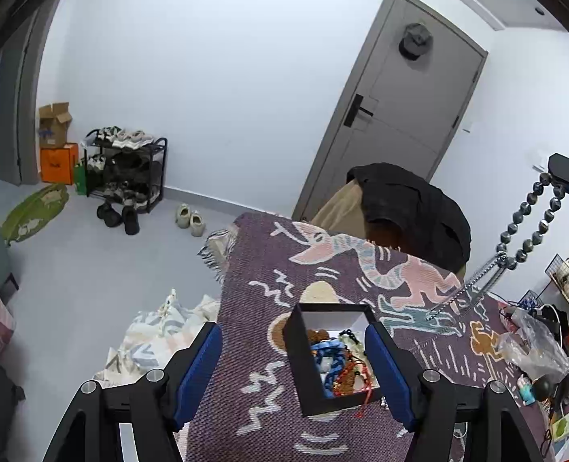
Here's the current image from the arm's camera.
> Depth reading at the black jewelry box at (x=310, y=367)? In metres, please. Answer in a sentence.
By my estimate, the black jewelry box at (x=310, y=367) is 0.2 m from the camera.
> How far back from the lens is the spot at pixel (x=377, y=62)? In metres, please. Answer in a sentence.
The distance from the camera to the spot at pixel (x=377, y=62) comes out to 1.2 m.
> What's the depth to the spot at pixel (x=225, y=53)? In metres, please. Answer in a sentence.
In this image, the depth of the spot at pixel (x=225, y=53) is roughly 1.2 m.
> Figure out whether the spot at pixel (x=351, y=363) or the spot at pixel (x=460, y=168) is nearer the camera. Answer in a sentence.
Of the spot at pixel (x=460, y=168) and the spot at pixel (x=351, y=363), nearest the camera position is the spot at pixel (x=351, y=363).
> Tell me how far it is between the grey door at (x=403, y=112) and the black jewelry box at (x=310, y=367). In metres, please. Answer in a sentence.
The distance from the grey door at (x=403, y=112) to the black jewelry box at (x=310, y=367) is 1.7 m.
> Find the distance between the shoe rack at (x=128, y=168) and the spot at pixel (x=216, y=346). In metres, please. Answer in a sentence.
The vector from the shoe rack at (x=128, y=168) to the spot at pixel (x=216, y=346) has a length of 1.7 m.
